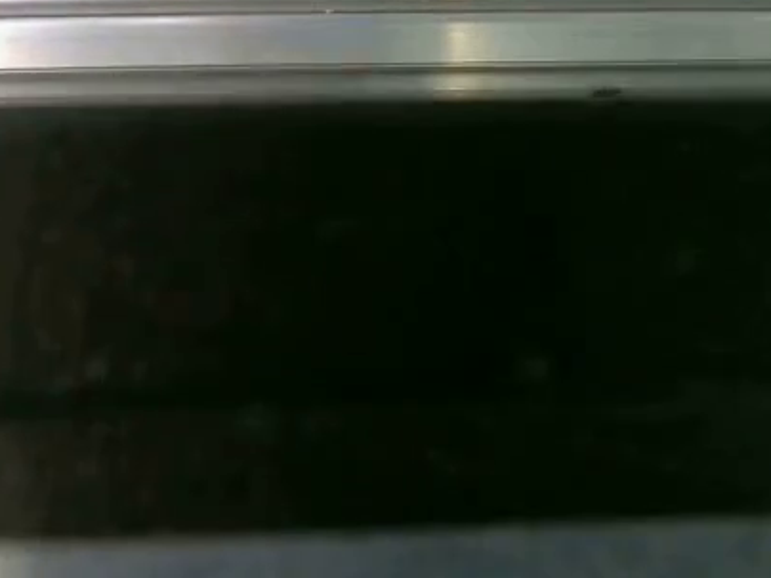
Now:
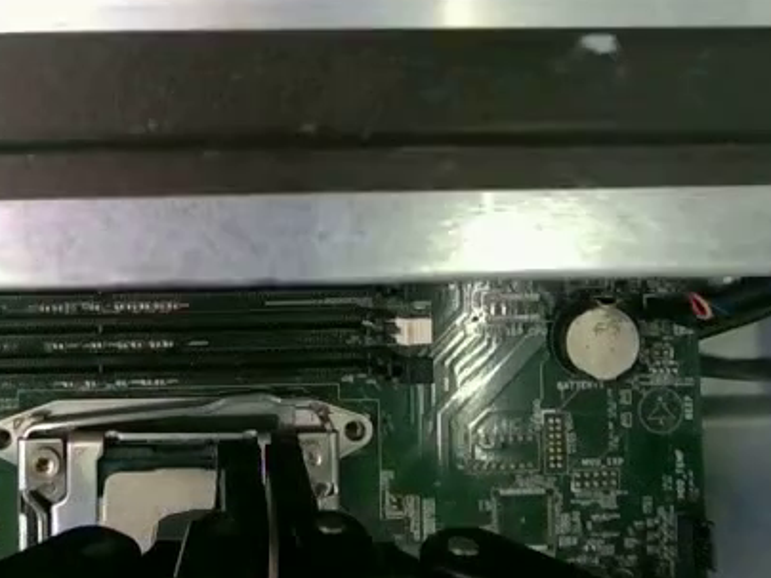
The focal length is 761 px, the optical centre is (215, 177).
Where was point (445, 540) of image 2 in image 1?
on the gripper
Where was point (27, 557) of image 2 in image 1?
on the gripper
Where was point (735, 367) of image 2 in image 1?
out of view
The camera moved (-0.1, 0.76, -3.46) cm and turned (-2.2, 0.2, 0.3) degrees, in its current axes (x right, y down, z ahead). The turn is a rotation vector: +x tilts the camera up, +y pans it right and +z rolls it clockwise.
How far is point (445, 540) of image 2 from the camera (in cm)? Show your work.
Match in image 1: it moves with the camera, so can't triangulate
Depth by eye ≈ 10.7 cm
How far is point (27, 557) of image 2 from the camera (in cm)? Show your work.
Match in image 1: it moves with the camera, so can't triangulate
Depth by eye ≈ 9.9 cm
